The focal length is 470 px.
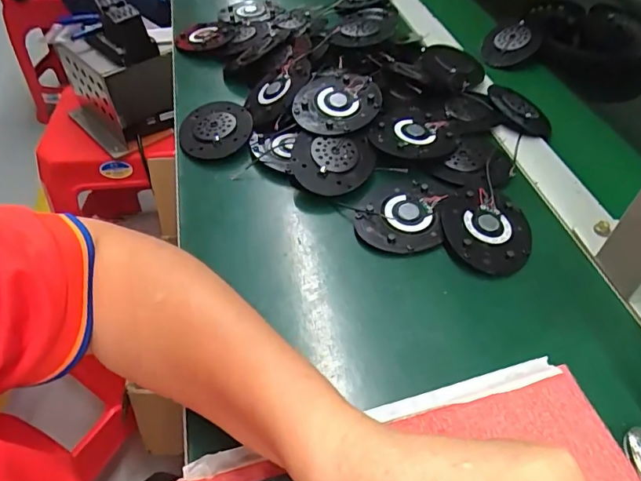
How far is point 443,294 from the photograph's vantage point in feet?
1.070

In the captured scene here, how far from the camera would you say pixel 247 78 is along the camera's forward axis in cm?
50.3

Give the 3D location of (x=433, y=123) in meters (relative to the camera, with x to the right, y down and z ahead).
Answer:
(0.103, -0.107, 0.426)

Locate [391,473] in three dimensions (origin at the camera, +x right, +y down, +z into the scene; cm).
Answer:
(2.4, 7.8, 15.5)

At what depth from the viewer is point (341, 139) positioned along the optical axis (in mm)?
399

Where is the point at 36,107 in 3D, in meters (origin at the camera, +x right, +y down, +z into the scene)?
(-0.929, -0.434, 1.532)

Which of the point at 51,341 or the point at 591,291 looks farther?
the point at 591,291

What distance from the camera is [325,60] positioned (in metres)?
0.463

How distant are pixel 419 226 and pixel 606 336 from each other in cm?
14.4

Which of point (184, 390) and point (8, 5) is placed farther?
point (8, 5)

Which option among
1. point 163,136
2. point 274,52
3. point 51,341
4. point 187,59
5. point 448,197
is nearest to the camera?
point 51,341

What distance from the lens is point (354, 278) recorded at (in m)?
0.336

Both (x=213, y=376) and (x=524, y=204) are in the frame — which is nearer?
(x=213, y=376)

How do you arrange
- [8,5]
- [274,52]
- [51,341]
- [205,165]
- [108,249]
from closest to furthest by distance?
[51,341], [108,249], [205,165], [274,52], [8,5]

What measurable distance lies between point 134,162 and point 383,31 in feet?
1.829

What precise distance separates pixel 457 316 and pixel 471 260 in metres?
0.046

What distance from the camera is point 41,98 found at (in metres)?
1.541

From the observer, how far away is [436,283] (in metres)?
0.332

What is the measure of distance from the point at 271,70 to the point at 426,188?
0.690ft

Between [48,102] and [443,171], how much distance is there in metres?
1.565

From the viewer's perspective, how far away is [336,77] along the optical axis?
435 mm

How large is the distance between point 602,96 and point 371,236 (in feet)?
1.329

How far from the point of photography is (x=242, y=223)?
377 millimetres
